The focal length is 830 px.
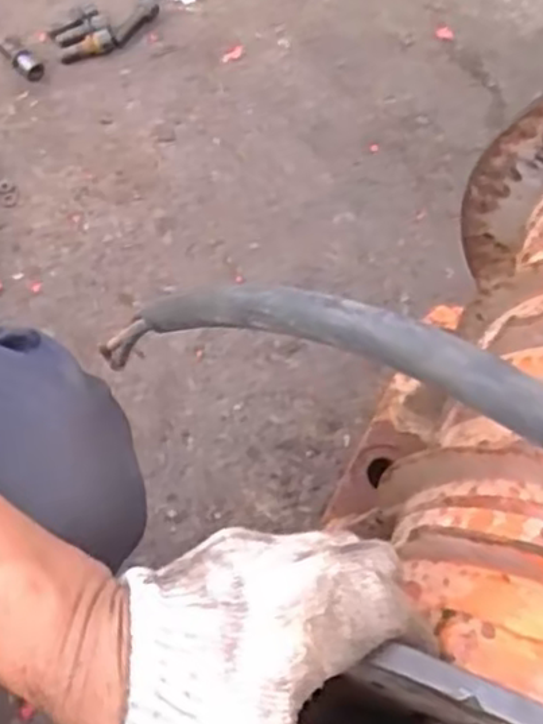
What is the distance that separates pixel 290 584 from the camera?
34.3 centimetres

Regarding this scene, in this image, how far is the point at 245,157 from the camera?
83.4 cm

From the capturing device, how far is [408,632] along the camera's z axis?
331 mm

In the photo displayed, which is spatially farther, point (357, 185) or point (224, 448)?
point (357, 185)

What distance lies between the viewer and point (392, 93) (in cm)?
88.0

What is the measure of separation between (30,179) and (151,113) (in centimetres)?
14.6

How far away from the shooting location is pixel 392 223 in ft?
2.64

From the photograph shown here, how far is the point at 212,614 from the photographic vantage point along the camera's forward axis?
339 mm

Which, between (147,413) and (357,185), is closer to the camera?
(147,413)

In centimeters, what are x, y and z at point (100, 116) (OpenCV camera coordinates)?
(-18.1, -26.0, 84.5)

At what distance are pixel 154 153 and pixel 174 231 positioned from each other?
0.10 m

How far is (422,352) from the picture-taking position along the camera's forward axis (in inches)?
11.93

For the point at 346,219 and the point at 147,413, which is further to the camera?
the point at 346,219

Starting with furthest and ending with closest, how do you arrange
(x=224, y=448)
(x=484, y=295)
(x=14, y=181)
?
(x=14, y=181) → (x=224, y=448) → (x=484, y=295)

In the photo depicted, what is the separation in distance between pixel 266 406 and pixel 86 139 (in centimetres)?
34.4

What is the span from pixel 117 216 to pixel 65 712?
53.6 centimetres

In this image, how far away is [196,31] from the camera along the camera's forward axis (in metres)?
0.90

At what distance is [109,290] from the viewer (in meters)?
0.75

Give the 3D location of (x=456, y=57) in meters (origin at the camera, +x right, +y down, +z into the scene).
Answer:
(0.209, -0.346, 0.912)

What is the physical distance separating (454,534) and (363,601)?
0.293 ft

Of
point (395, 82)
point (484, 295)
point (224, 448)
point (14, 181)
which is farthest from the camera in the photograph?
point (395, 82)

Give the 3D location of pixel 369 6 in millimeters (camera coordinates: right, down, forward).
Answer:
(116, -420, 937)

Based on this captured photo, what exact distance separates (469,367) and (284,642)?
126 mm
